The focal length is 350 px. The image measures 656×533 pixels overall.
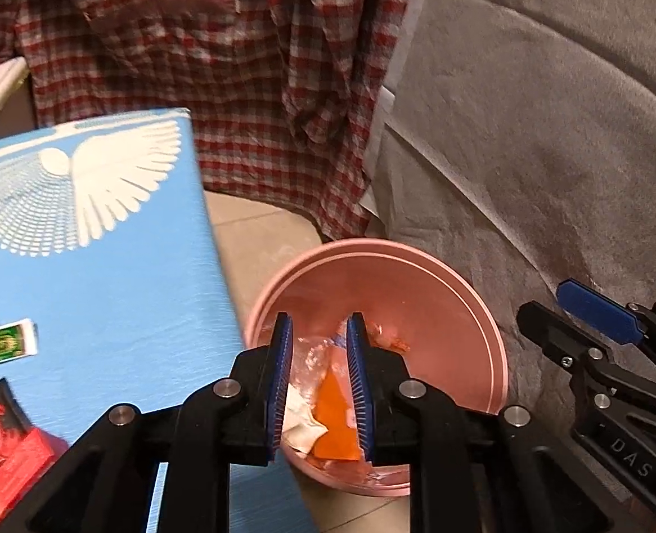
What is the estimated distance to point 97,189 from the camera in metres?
0.277

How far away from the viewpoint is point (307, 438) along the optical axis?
40.1 centimetres

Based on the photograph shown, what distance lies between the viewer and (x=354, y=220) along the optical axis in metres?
0.566

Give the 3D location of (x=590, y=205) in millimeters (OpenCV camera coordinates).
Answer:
(202, -42, 206)

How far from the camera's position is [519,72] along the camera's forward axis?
0.227 m

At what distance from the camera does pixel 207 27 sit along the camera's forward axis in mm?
420

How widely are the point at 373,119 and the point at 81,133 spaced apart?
1.222 feet

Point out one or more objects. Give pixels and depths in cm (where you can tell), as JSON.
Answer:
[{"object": "blue table", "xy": [106, 286], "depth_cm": 22.7}, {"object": "pink round bin", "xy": [454, 286], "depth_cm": 35.6}, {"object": "red box", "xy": [10, 477]}, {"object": "grey sofa", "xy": [574, 123], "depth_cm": 19.9}, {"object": "plaid shirt", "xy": [230, 10], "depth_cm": 39.6}]

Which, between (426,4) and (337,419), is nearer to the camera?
(426,4)

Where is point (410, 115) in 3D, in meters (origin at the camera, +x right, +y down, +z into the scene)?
(0.097, -0.172, 0.363)

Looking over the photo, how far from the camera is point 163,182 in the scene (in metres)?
0.293

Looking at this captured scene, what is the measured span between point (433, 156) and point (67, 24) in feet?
2.318

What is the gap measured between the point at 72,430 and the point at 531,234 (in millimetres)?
388

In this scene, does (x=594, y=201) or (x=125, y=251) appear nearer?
(x=594, y=201)

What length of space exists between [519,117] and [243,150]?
1.724ft

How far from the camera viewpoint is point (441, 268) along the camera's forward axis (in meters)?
0.357

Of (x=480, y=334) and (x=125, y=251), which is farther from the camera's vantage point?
(x=480, y=334)

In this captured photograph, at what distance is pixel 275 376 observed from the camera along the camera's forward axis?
0.293 ft
